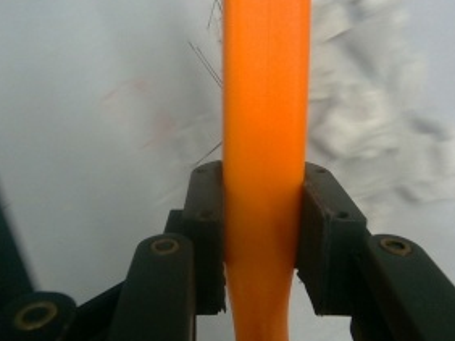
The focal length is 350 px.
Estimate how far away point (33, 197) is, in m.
0.215
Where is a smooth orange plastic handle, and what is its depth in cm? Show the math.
Location: (267, 15)
Edges: (225, 171), (302, 171)
Size in the image = 302 - 225 = 77 px
True size ~ 2.0 cm
Distance = focal length * true size / size in the image = 350 * 2.0 / 77 = 9.1 cm
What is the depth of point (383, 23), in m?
0.226
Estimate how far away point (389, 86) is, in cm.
21.9
